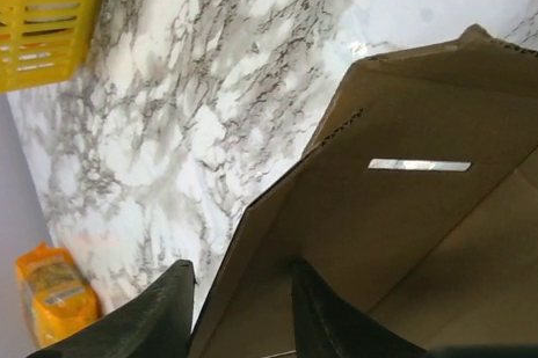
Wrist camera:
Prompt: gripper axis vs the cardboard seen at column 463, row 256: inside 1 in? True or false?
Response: False.

